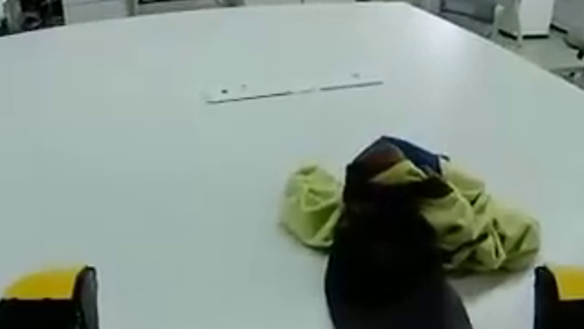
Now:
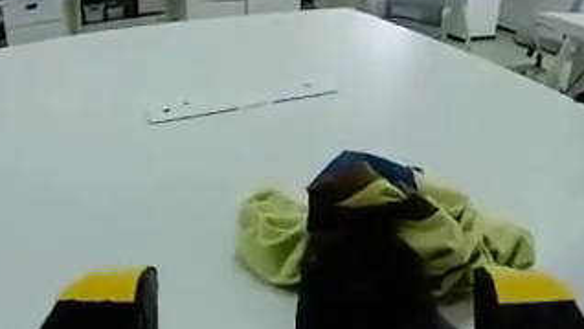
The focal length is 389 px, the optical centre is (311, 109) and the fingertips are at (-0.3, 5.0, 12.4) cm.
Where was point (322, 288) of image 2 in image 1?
[350, 251]
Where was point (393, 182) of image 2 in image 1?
[418, 165]
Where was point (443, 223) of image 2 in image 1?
[456, 202]
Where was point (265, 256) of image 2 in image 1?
[305, 221]
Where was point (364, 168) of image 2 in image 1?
[395, 151]
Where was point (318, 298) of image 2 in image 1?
[346, 260]
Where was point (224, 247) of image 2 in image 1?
[268, 213]
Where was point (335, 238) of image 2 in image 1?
[364, 209]
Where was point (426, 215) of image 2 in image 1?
[442, 195]
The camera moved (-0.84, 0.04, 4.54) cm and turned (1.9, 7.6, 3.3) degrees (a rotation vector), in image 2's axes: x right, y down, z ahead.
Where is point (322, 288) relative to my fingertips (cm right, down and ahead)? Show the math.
Match in image 1: (350, 251)
Lens distortion: too large to triangulate
Depth ~ 23.1 cm
Right of the camera ~ 0.7 cm
Down from the camera ~ 11.4 cm
From the fingertips = (right, down, depth) - fingertips = (0.7, 11.4, 23.1) - (-0.3, 5.0, 12.4) = (1.0, 6.4, 10.7) cm
Between the fingers? no
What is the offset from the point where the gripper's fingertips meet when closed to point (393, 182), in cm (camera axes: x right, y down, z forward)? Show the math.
Match in image 1: (418, 165)
Lens distortion: too large to triangulate
Depth ~ 30.4 cm
Right of the camera ~ 6.6 cm
Down from the camera ~ 5.9 cm
From the fingertips = (right, down, depth) - fingertips = (6.6, 5.9, 30.4) - (-0.3, 5.0, 12.4) = (6.9, 0.9, 18.0) cm
Between the fingers? no
